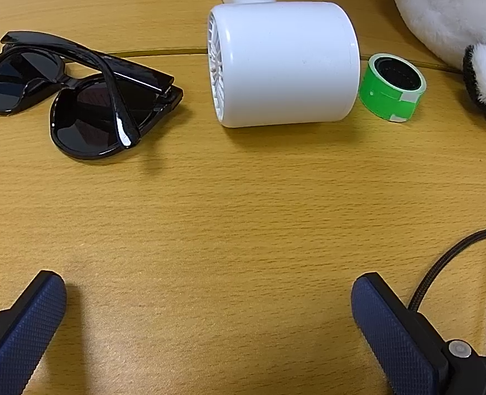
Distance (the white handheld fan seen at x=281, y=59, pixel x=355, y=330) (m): 0.104
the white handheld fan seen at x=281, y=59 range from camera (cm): 12.0
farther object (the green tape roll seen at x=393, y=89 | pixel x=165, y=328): green tape roll seen at x=393, y=89
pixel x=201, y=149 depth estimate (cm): 15.2
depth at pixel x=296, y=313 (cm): 11.7
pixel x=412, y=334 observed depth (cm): 7.7
